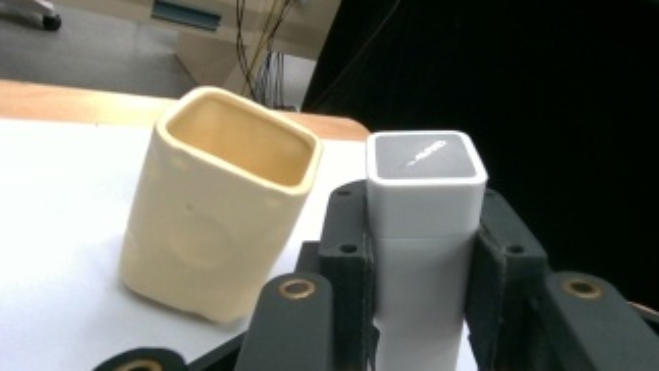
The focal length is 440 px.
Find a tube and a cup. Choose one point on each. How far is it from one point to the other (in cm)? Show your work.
Tube: pixel (417, 286), depth ≈ 9.2 cm
Cup: pixel (215, 219), depth ≈ 22.1 cm
Gap across the image ≈ 8.7 cm
Depth gap = 22.1 - 9.2 = 12.9 cm
Straight-line distance = √(gap across the image² + depth gap²) = √(8.7² + 12.9²) = 15.6 cm
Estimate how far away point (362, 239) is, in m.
0.082
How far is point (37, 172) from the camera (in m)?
0.299
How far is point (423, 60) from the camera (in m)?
1.541
